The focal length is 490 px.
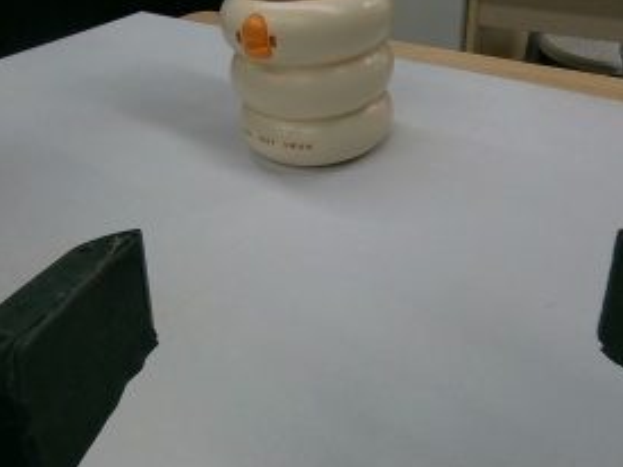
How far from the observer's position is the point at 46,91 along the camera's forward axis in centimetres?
45.5

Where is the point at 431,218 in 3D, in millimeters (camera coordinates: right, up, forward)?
(65, 8, 263)

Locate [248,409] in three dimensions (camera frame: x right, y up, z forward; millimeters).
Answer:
(-23, -65, 186)

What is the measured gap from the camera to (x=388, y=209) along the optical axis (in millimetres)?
273

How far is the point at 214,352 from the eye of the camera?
0.208m

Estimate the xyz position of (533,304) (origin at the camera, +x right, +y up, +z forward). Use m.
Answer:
(0.096, -0.031, 0.210)

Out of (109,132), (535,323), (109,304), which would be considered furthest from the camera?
(109,132)

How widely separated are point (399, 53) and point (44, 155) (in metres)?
0.344

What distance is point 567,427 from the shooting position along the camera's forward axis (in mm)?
168

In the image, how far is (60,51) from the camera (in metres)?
0.549

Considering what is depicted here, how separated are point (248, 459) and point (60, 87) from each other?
41.5cm

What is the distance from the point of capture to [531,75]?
43.7 centimetres

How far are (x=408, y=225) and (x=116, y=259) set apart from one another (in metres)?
0.200

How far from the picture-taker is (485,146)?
0.316 m

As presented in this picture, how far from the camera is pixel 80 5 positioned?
3.150 ft

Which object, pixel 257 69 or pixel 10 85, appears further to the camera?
pixel 10 85

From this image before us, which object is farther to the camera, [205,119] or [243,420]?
[205,119]

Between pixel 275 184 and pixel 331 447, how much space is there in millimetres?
169

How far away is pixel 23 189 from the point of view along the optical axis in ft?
1.062

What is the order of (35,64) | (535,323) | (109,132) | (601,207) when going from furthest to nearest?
(35,64) → (109,132) → (601,207) → (535,323)

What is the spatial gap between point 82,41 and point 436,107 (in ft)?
1.414

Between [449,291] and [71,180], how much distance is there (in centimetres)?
25.1

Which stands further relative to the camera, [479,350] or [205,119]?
[205,119]
